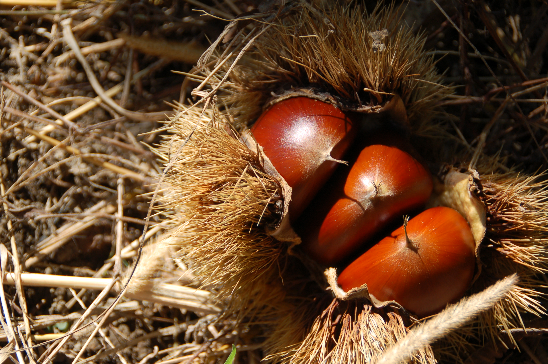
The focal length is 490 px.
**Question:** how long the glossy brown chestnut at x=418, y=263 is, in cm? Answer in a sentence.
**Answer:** The estimated length of the glossy brown chestnut at x=418, y=263 is 2.6cm.

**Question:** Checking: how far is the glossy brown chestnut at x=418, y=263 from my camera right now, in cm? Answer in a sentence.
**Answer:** The camera is separated from the glossy brown chestnut at x=418, y=263 by 9.2cm.

